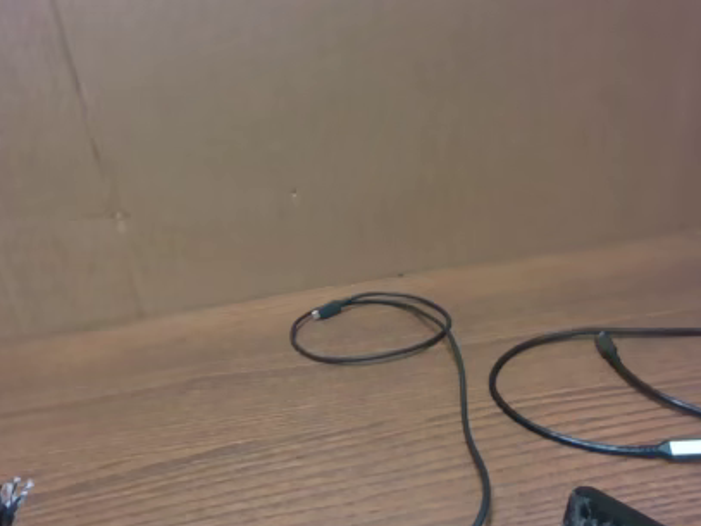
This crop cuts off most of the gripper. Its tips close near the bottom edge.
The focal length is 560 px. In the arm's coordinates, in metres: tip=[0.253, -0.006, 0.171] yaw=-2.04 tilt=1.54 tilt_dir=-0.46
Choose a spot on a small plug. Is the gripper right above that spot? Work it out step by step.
Small plug: pixel (681, 449)
Going straight down, the gripper lands: below the picture
Gap right in the picture: about 0.199 m
Gap up in the picture: about 0.185 m
Picture right, in the arm's axes = (cos(yaw), sin(yaw)) = (cos(-2.04), sin(-2.04)) = (-0.452, -0.892)
Picture up, in the arm's axes = (-sin(yaw), cos(yaw)) = (0.892, -0.452)
Move = gap right * picture right + gap up * picture up = 0.199 * (-0.452, -0.892) + 0.185 * (0.892, -0.452) = (0.075, -0.261) m
New position = tip + move = (0.253, -0.006) + (0.075, -0.261) = (0.328, -0.267) m
Distance to move = sqrt(0.075^2 + (-0.261)^2) = 0.272 m
Lined up (within 0.02 m)? 0.272 >= 0.02, so no
